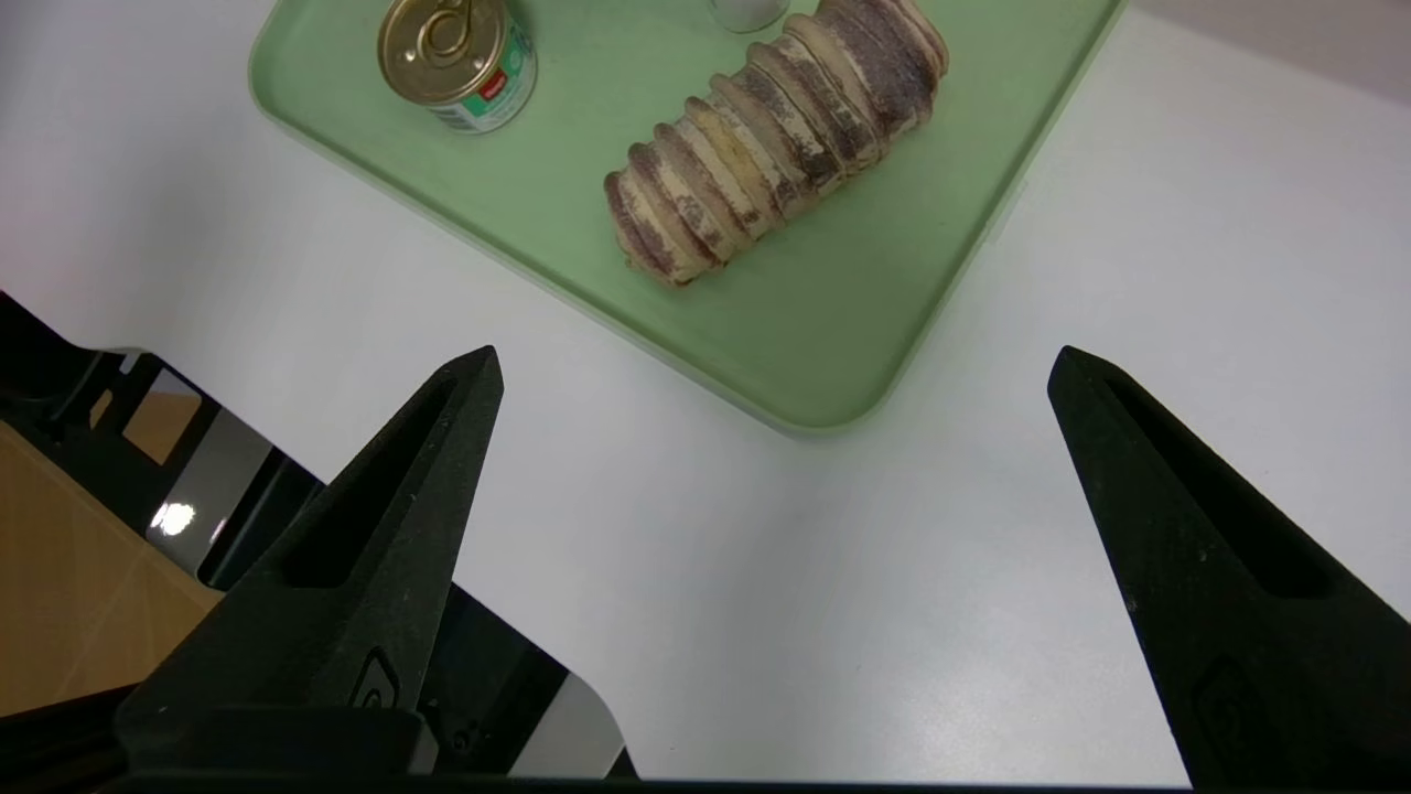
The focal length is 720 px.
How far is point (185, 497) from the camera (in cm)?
50.2
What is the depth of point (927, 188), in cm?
30.5
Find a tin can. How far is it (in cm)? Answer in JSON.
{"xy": [458, 62], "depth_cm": 32.3}
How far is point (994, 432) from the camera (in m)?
0.291
